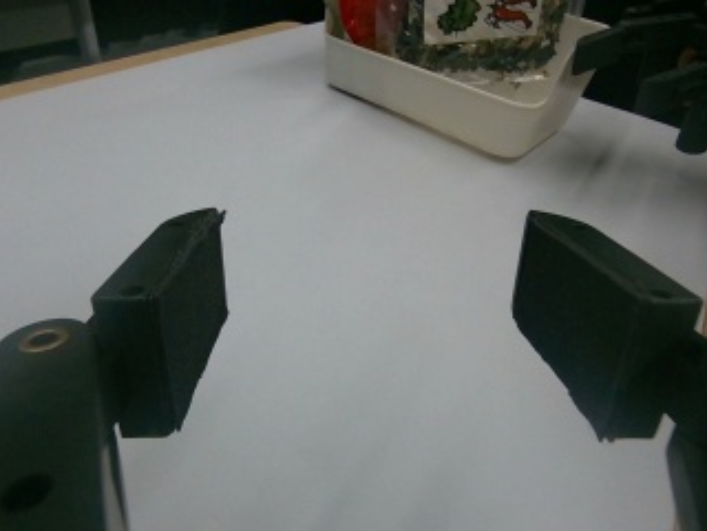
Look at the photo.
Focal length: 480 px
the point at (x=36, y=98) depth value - 0.382 m
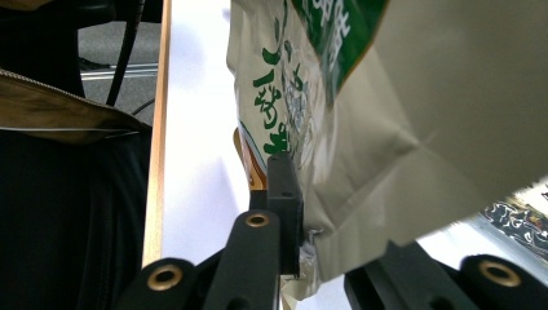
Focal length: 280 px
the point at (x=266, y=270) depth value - 0.055 m
